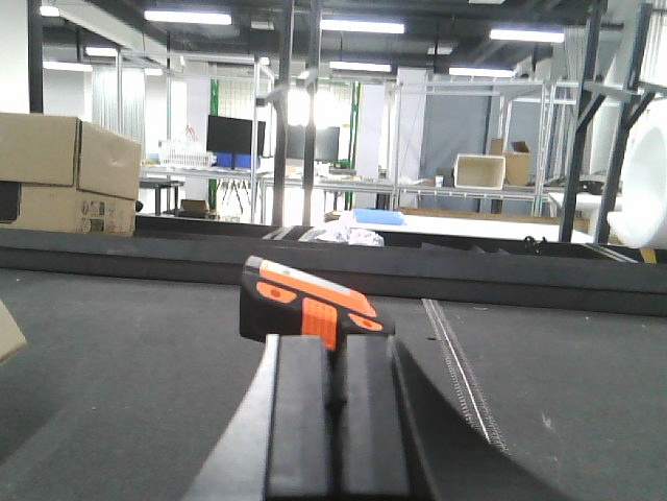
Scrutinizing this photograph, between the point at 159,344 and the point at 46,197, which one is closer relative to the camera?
the point at 159,344

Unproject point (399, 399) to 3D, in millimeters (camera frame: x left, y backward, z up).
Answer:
(-12, -94, -30)

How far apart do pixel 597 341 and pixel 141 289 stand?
0.723 meters

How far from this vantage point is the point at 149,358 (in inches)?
23.98

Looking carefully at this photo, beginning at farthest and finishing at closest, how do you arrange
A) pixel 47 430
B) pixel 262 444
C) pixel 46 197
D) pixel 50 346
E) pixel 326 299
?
pixel 46 197 > pixel 50 346 > pixel 47 430 > pixel 326 299 > pixel 262 444

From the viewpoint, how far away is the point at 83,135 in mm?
985

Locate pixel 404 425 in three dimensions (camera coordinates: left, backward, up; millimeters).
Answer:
(-12, -88, -32)

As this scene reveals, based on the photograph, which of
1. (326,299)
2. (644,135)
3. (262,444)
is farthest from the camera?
(644,135)

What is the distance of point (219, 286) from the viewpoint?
3.034ft

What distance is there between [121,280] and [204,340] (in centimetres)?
35.1

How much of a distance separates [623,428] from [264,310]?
0.407 m

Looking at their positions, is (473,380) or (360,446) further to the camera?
(473,380)

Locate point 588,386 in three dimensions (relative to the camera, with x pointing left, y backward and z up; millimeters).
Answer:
(-290, -590, -172)

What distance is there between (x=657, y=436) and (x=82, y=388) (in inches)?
22.12

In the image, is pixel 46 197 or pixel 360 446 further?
pixel 46 197

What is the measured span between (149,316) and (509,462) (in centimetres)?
73.9

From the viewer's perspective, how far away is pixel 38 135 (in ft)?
3.165

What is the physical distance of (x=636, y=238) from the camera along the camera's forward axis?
1353 millimetres

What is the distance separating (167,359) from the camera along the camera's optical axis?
60.8 cm

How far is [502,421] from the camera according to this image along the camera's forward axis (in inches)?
19.88

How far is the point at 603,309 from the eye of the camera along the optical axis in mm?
890

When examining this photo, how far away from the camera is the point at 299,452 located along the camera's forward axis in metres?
0.082

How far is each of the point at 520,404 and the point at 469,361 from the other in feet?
0.365
